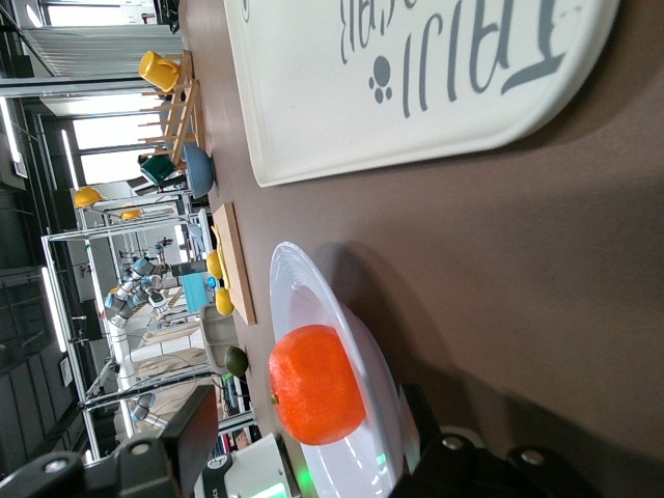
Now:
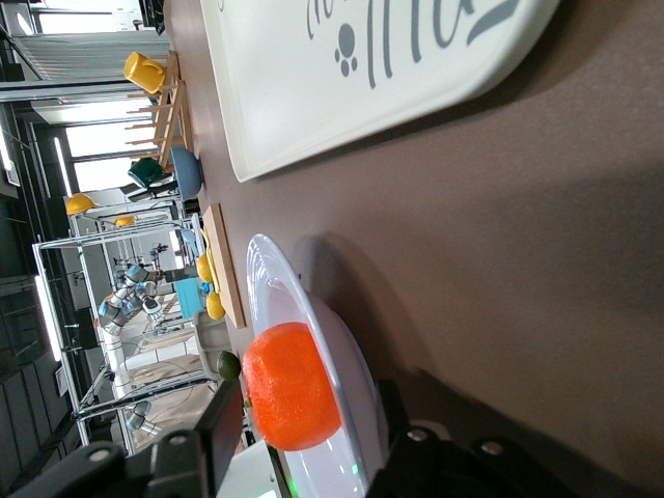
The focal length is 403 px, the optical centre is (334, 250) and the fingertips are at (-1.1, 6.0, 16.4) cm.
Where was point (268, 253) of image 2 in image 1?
[295, 260]
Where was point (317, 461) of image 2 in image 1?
[335, 456]
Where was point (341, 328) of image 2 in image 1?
[364, 330]
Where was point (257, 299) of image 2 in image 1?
[279, 301]
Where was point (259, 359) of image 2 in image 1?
[287, 359]
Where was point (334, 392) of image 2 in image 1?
[361, 393]
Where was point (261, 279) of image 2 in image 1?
[286, 284]
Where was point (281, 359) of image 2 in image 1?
[308, 360]
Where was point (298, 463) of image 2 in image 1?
[315, 457]
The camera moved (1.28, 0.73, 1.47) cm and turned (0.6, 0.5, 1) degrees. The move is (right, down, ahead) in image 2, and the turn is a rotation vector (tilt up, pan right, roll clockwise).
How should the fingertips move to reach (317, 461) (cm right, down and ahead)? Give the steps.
In image 1: (335, 456)
Lens distortion: small
Corrected for the turn = (335, 456) rotated by (-0.6, -0.5, -1) degrees = (335, 461)
Disparity in x = 335 − 317 = 18 px
Pixels from centre = 335 − 334 = 1 px
Depth = (focal length × move right − pixels from centre × move ahead) ÷ disparity = (403 × 1.28 − 1 × 1.47) ÷ 18 = (515.84 − 1.47) ÷ 18 = 514.37 ÷ 18 = 28.6 cm
Right of the camera = (x − centre x) × depth ÷ focal length = (317 − 334) × 28.6 ÷ 403 = -1.2 cm
Down from the camera = (y − centre y) × depth ÷ focal length = (461 − 250) × 28.6 ÷ 403 = 15.0 cm
From the fingertips = (right, down, depth) − fingertips = (-1.2, 15.0, 28.6) − (-1.1, 6.0, 16.4) = (-0.1, 9.0, 12.2) cm
Would the fingertips close on that exact spot? no
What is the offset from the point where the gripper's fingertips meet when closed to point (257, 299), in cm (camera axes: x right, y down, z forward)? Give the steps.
In image 1: (279, 301)
Lens distortion: small
Corrected for the turn = (279, 301) rotated by (-0.6, -0.5, -1) degrees = (276, 306)
Disparity in x = 276 − 257 = 19 px
Pixels from centre = 276 − 334 = -58 px
Depth = (focal length × move right − pixels from centre × move ahead) ÷ disparity = (403 × 1.28 − (-58) × 1.47) ÷ 19 = (515.84 − (-85.26)) ÷ 19 = 601.1 ÷ 19 = 31.6 cm
Right of the camera = (x − centre x) × depth ÷ focal length = (257 − 334) × 31.6 ÷ 403 = -6.0 cm
Down from the camera = (y − centre y) × depth ÷ focal length = (299 − 250) × 31.6 ÷ 403 = 3.8 cm
From the fingertips = (right, down, depth) − fingertips = (-6.0, 3.8, 31.6) − (-1.1, 6.0, 16.4) = (-4.9, -2.2, 15.2) cm
Would the fingertips close on that exact spot? no
